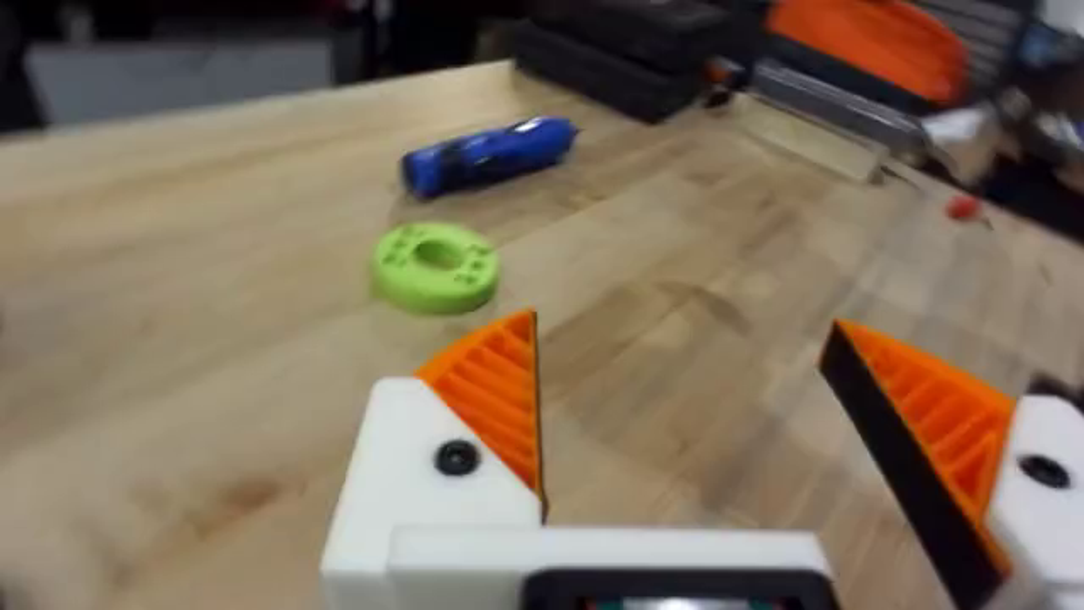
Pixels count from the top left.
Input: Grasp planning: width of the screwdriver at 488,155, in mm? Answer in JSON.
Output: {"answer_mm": 48}
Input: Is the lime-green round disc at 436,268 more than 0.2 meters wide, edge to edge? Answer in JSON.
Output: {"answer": false}
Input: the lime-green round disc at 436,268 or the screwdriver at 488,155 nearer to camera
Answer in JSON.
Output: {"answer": "lime-green round disc"}
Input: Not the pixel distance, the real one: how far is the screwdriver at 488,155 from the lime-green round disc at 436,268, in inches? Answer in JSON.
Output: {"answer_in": 5.9}
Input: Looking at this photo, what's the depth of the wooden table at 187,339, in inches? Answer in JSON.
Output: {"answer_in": 14.3}
